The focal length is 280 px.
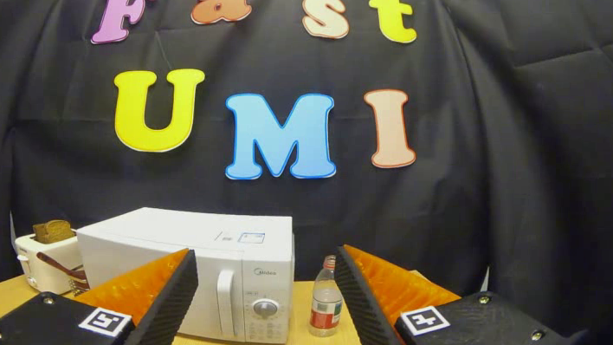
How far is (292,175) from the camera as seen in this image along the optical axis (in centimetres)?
91.3

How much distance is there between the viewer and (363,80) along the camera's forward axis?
94.8 cm

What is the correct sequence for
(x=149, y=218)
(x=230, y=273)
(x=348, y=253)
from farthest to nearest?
1. (x=149, y=218)
2. (x=230, y=273)
3. (x=348, y=253)

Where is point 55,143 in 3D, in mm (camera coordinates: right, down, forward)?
(-936, -87, 730)

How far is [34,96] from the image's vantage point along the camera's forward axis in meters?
0.700

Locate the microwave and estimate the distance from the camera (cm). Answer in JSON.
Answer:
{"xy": [203, 296], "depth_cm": 41.2}

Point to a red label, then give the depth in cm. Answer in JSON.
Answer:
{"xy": [325, 309], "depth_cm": 47.6}

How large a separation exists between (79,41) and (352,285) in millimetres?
1343

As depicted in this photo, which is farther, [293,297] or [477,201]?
[477,201]

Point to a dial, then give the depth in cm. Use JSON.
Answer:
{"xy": [265, 309], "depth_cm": 41.7}

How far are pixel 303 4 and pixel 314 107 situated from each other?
1.680 ft

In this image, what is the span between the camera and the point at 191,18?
85.9 cm

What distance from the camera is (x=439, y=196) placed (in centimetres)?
94.3

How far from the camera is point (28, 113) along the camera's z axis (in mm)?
691

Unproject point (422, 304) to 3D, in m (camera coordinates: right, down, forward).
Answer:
(0.049, 0.062, 0.095)

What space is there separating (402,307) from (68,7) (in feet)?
5.364

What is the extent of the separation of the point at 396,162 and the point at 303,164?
33.1 cm

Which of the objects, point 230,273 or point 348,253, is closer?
point 348,253

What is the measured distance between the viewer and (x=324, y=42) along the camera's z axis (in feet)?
3.076

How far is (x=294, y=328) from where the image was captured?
1.739 ft
